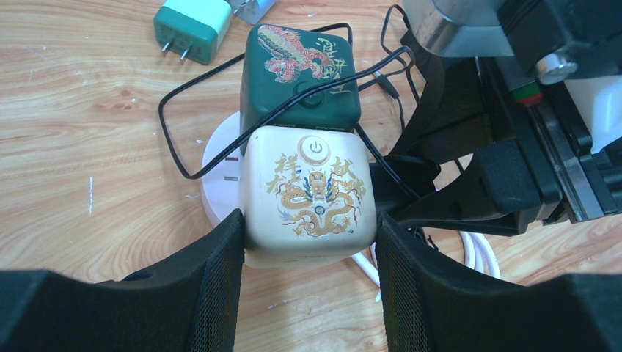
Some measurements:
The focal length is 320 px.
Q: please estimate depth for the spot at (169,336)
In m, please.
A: roughly 0.068 meters
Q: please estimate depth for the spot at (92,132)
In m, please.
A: roughly 0.197 meters
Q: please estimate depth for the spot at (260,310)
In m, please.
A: roughly 0.193 meters
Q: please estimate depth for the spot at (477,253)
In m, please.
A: roughly 0.258 meters
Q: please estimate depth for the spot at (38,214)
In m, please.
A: roughly 0.173 meters
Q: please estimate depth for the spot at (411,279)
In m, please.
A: roughly 0.101 meters
